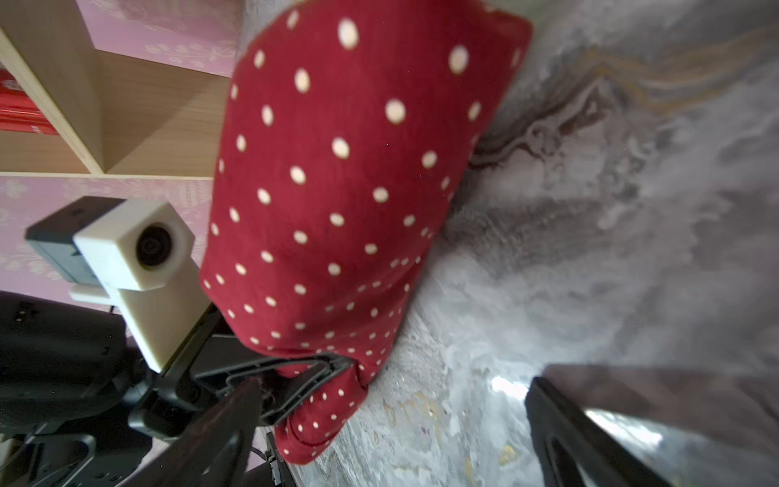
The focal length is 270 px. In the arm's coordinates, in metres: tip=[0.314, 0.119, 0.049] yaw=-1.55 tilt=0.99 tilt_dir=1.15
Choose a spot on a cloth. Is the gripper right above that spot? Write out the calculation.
Cloth: at (337, 190)
Going straight down, the gripper lands at: (471, 356)
Gap right in the image: about 0.014 m, after correcting for the viewing angle (in raw pixels, the point is left of the landing spot)
Gap up in the image: about 0.064 m
Image right, in the arm's axes = (cos(yaw), sin(yaw)) = (cos(-1.55), sin(-1.55)) = (0.021, -1.000)
Image up, in the arm's axes = (-sin(yaw), cos(yaw)) = (1.000, 0.021)
Move = gap right * image right + gap up * image up = 0.014 * (0.021, -1.000) + 0.064 * (1.000, 0.021) = (0.064, -0.013) m
Goal = tip + move = (0.314, 0.119) + (0.064, -0.013) = (0.378, 0.106) m
Length of the move = sqrt(0.064^2 + (-0.013)^2) = 0.065 m
Lined up (within 0.02 m)? 0.065 >= 0.02, so no
